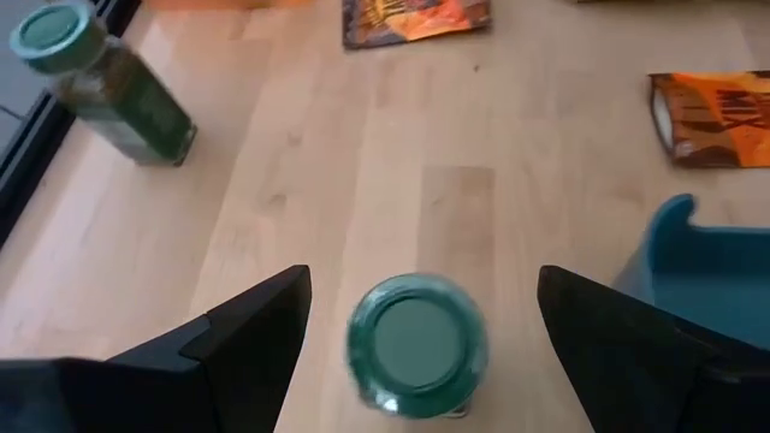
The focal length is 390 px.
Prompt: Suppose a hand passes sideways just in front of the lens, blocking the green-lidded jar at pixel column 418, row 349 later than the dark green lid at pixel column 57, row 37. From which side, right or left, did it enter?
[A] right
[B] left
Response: B

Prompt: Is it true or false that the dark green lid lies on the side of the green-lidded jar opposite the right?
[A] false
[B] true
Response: B

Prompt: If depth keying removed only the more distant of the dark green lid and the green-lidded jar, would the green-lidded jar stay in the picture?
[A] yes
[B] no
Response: A

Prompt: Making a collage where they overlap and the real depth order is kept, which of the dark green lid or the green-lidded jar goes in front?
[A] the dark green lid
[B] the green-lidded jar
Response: B

